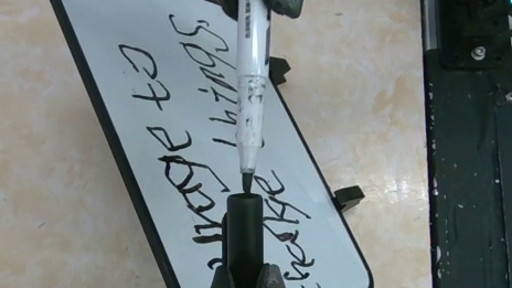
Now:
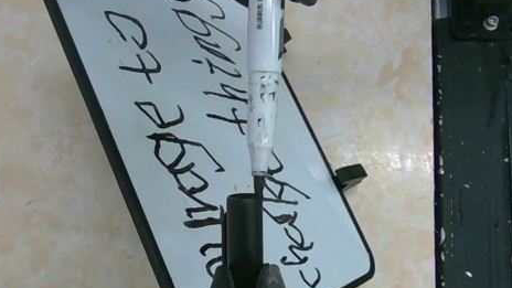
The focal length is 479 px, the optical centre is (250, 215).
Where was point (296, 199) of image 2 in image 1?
[297, 218]
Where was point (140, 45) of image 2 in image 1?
[151, 76]
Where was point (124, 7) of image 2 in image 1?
[136, 40]
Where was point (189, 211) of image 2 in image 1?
[197, 227]
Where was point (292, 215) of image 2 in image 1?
[294, 233]
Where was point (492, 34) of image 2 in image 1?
[480, 64]
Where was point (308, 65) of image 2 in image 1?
[306, 93]
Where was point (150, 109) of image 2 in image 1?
[161, 134]
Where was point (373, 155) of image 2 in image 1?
[370, 177]
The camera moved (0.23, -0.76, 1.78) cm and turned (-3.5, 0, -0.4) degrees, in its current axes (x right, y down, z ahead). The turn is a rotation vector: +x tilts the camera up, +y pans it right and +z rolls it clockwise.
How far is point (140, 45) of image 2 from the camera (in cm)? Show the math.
In image 1: (151, 76)
Lens distortion: small
With the camera's turn undone = (151, 76) rotated by (3.5, 0, 0.4) degrees = (150, 43)
Disparity in x = 150 - 140 = 10 px
Pixels from centre = 150 - 250 = -100 px
Depth = (focal length × move right - pixels from centre × move ahead) / disparity = (479 × 0.23 - (-100) × 1.78) / 10 = (110.17 - (-178)) / 10 = 288.17 / 10 = 28.8 cm
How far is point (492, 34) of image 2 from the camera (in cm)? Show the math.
In image 1: (480, 64)
Lens distortion: small
With the camera's turn undone = (480, 64) rotated by (3.5, 0, 0.4) degrees = (486, 33)
Disparity in x = 486 - 492 = -6 px, too small to triangulate
Estimated depth ≈ 44.2 cm
